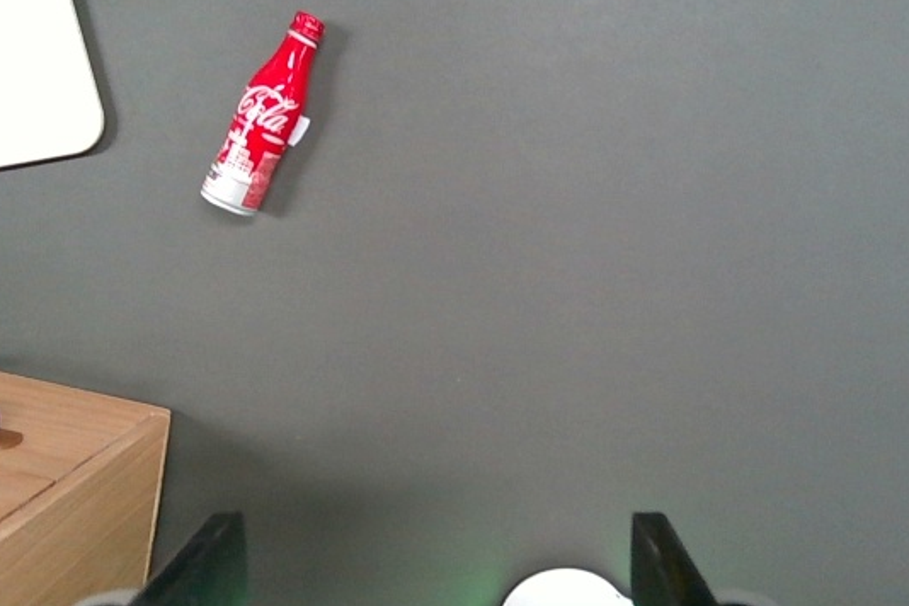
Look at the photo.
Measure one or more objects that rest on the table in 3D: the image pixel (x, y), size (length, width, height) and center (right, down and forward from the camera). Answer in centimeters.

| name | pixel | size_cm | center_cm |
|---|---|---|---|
| red cola bottle | [268, 120] | [18.5, 5.4, 5.1] | [-16.2, -17.0, 59.9] |

